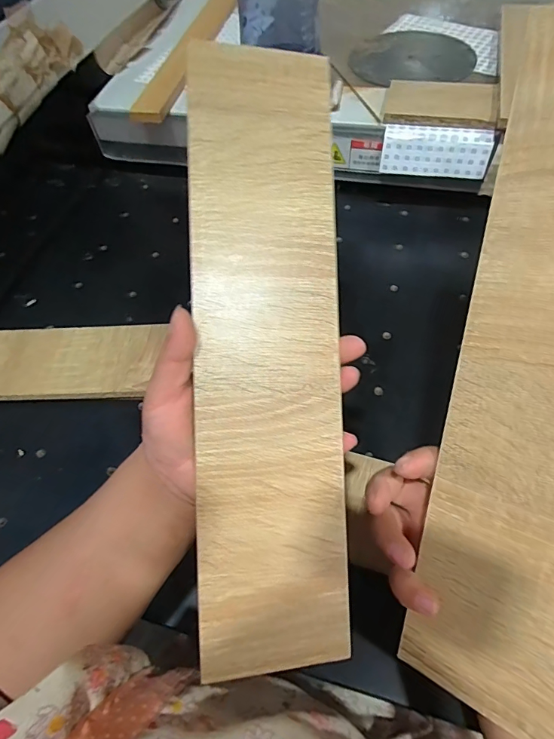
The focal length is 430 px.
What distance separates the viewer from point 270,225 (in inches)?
10.36

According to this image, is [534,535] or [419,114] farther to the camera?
[419,114]

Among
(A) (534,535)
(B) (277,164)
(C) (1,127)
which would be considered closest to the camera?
(A) (534,535)

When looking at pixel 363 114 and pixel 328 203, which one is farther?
pixel 363 114

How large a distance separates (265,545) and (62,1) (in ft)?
2.320

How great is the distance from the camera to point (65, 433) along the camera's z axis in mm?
467

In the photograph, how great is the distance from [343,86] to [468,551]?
2.030ft

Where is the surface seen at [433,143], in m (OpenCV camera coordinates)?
(0.198, -0.286, 0.539)

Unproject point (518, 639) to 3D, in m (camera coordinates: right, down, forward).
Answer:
(0.126, 0.141, 0.232)

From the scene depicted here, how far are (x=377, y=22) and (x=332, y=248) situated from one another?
685 millimetres

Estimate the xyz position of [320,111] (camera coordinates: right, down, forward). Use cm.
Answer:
(2.8, -16.6, 27.2)

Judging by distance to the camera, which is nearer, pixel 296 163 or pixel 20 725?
pixel 20 725

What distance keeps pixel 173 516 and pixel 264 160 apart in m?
0.229

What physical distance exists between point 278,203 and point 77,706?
11.14 inches

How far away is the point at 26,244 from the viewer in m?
0.653

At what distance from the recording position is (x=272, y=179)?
26.6 centimetres

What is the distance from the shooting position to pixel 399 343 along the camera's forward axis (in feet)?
1.635

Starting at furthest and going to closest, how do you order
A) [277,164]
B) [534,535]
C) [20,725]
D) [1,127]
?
[1,127], [277,164], [534,535], [20,725]

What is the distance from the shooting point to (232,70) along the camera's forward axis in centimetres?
25.5

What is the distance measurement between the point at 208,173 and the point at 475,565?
0.901 feet

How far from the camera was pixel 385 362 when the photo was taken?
48.6cm

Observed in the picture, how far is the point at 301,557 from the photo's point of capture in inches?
10.37

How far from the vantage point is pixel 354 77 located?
62.0 cm
